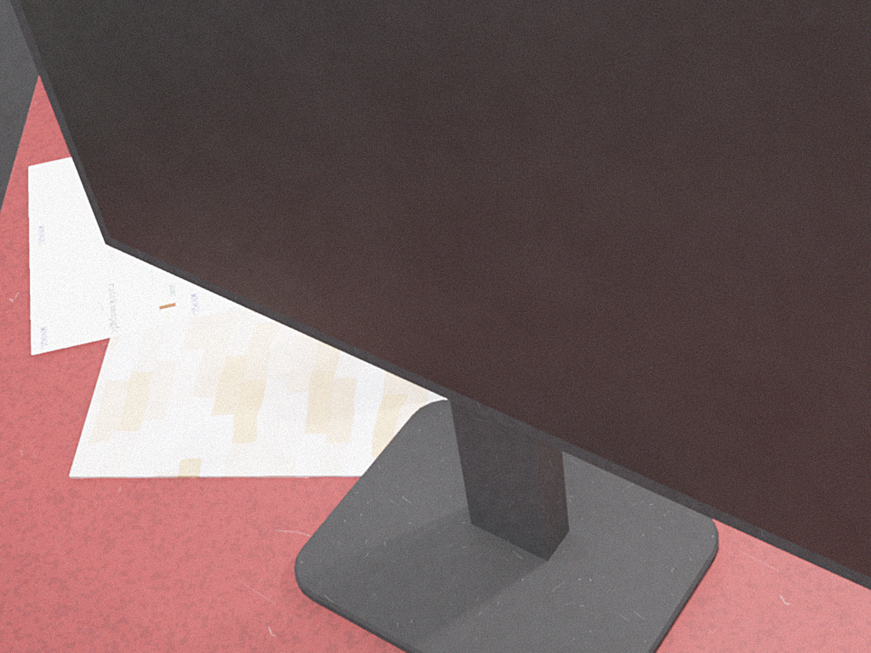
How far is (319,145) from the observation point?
2.397ft

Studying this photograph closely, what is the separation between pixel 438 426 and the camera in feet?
3.236

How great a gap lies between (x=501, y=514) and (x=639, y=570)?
87mm

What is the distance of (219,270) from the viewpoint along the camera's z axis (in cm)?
87.7

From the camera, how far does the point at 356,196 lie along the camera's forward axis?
2.434ft

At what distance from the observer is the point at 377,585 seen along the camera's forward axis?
0.910 m

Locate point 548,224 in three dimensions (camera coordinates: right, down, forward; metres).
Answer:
(0.050, -0.045, 0.669)

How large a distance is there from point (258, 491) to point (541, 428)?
0.264 m

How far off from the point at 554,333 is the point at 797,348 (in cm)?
13.3

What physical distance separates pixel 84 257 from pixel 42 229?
0.052m

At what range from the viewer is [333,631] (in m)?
0.906

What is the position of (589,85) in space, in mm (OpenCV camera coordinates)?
(60, -94, 594)

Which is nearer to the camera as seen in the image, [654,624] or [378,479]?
[654,624]

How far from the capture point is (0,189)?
240.2 centimetres

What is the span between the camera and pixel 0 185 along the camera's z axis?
240.8 centimetres

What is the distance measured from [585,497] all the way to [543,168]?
341 millimetres

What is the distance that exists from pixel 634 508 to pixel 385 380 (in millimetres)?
202

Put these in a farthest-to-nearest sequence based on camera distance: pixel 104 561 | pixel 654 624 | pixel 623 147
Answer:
pixel 104 561 > pixel 654 624 > pixel 623 147

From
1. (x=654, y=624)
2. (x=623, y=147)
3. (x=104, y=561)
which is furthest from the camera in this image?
(x=104, y=561)

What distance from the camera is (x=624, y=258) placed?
2.146 ft

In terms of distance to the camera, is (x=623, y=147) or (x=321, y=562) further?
(x=321, y=562)

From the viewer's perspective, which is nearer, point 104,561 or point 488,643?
point 488,643

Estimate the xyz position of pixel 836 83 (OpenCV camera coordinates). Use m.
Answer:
(0.138, -0.083, 0.523)
